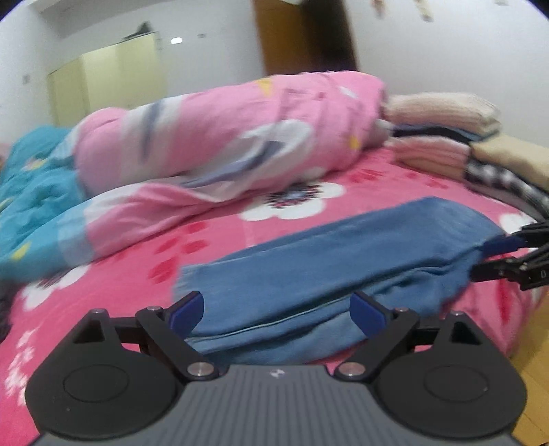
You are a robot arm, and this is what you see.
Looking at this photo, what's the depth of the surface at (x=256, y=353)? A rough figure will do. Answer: 203 mm
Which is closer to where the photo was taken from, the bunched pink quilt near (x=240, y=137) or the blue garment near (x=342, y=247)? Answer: The blue garment
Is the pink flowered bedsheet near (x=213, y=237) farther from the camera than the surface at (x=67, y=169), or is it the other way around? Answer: The surface at (x=67, y=169)
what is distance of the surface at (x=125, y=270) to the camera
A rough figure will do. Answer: 418 mm
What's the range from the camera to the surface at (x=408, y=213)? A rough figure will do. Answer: 363 mm
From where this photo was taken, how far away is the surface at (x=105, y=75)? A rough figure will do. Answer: 1572 mm
